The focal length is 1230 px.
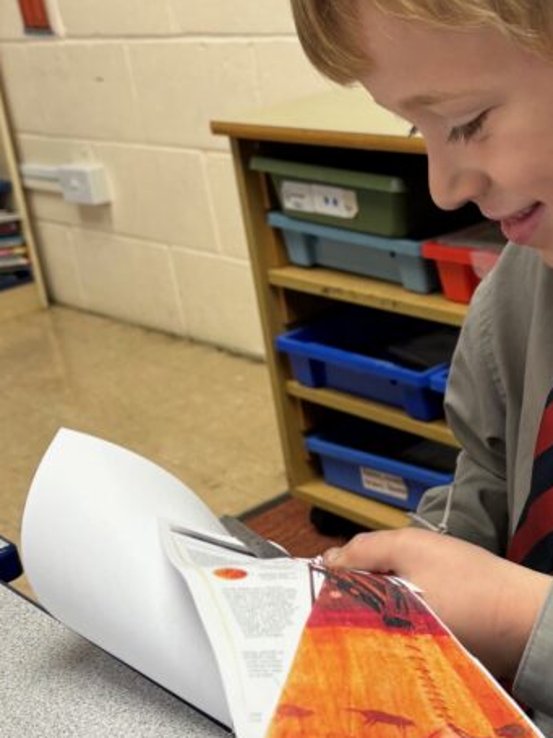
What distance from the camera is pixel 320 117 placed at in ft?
6.29

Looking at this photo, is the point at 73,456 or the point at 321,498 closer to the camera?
the point at 73,456

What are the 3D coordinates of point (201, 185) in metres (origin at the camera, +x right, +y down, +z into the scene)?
(-0.18, -0.45, 3.04)

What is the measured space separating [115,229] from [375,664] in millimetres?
2974

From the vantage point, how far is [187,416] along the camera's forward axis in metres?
2.83

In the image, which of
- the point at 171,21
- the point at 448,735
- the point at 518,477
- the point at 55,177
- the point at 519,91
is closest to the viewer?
the point at 448,735

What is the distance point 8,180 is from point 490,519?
3.08 meters

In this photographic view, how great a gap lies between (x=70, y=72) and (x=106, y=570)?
2.89 meters

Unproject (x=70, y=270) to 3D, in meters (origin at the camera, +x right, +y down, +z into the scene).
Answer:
(-0.60, -0.29, 3.73)

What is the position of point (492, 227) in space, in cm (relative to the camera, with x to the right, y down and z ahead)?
(32, -21, 179)

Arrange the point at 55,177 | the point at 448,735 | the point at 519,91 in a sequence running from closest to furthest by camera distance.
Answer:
the point at 448,735 < the point at 519,91 < the point at 55,177

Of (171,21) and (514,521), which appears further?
(171,21)

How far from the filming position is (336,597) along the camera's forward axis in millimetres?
618

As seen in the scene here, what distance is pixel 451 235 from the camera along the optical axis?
1789 mm

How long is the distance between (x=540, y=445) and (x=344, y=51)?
0.87 ft

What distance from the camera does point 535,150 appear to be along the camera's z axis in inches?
25.2

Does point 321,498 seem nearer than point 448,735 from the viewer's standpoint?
No

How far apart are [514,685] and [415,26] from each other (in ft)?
1.12

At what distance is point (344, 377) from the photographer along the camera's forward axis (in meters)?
2.10

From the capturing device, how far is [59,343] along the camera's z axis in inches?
138

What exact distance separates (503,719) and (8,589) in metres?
0.40

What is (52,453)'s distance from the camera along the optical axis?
708mm

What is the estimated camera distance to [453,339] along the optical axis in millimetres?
1948
